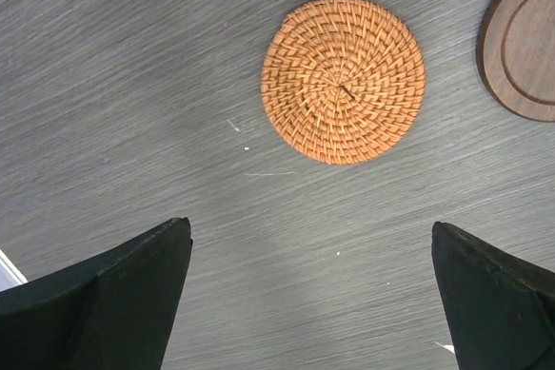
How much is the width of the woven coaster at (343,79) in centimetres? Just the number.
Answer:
9.6
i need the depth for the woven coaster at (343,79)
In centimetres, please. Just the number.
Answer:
24.5
